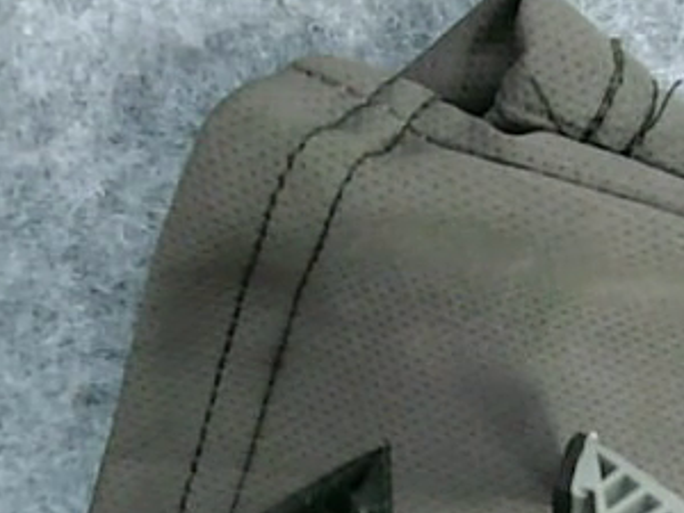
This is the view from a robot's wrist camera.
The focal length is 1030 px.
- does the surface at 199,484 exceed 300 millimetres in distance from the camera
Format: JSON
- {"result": false}
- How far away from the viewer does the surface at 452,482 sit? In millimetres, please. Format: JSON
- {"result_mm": 138}
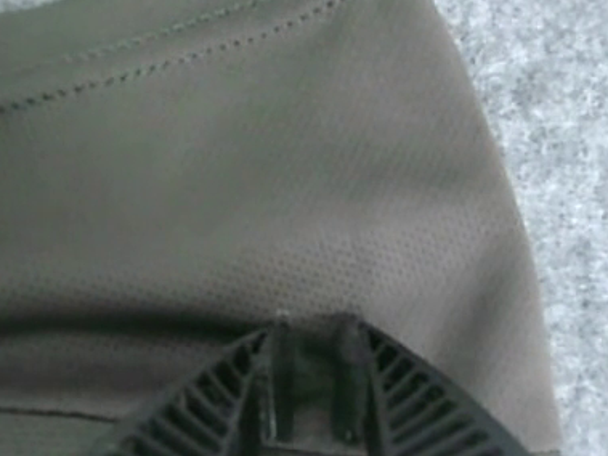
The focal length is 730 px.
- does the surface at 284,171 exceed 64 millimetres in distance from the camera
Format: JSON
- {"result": true}
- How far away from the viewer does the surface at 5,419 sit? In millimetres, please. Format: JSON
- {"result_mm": 122}
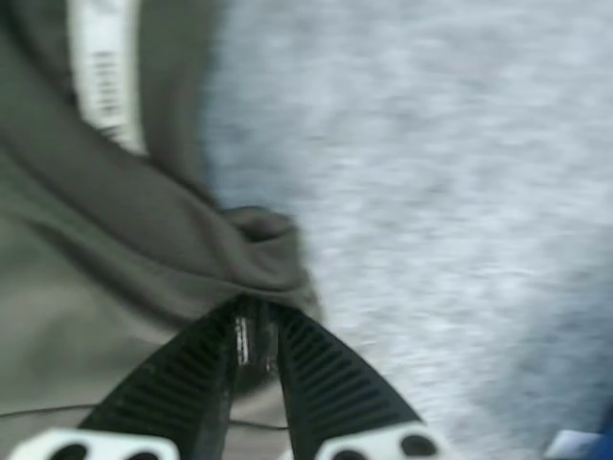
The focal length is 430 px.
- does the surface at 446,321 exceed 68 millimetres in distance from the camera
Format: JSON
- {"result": true}
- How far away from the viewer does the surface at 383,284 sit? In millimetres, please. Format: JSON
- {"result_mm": 121}
